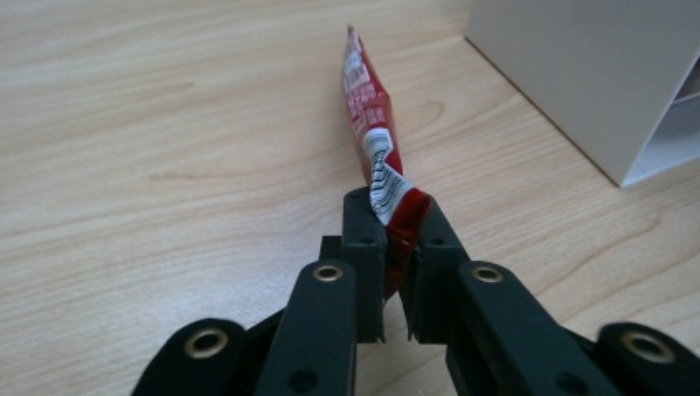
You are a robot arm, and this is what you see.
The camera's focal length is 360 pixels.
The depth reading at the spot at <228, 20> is 9 inches.
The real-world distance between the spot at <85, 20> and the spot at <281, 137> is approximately 6 inches.
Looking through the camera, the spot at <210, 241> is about 5 inches away.
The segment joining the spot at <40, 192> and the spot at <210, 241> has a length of 3 inches.
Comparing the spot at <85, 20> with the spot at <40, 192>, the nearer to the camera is the spot at <40, 192>.
